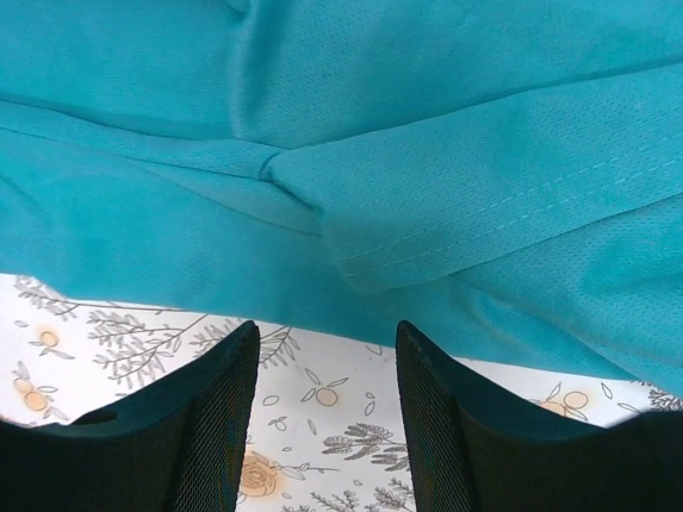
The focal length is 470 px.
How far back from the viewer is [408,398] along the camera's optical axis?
4.74 inches

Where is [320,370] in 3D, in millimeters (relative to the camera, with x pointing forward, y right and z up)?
(192, -9, -48)

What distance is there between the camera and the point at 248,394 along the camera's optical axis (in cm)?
12.6

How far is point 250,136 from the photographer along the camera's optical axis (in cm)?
15.9

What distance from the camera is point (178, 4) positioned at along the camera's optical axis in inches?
5.84

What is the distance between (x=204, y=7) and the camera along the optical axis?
14.7 centimetres

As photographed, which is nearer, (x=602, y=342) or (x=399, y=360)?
(x=399, y=360)

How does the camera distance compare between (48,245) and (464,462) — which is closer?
(464,462)

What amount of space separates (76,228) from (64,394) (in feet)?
0.307

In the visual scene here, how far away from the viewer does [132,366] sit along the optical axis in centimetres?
20.8

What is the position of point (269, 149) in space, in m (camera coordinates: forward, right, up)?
(0.160, -0.024, 0.036)

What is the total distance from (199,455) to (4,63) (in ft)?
0.542

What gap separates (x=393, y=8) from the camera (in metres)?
0.138

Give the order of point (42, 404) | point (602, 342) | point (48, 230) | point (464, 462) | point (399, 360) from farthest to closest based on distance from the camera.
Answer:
1. point (42, 404)
2. point (48, 230)
3. point (602, 342)
4. point (399, 360)
5. point (464, 462)

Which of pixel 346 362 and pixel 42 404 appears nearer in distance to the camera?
pixel 346 362

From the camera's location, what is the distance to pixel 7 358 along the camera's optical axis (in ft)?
0.720

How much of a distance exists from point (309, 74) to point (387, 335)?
3.83 inches

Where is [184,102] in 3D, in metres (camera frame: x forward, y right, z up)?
(0.159, -0.053, 0.052)

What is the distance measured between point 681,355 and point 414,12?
5.32 inches

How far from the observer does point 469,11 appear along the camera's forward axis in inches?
5.31

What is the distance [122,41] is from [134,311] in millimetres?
106

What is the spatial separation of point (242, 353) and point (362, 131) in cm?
8.1

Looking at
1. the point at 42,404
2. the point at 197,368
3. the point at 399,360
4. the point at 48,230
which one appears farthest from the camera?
the point at 42,404
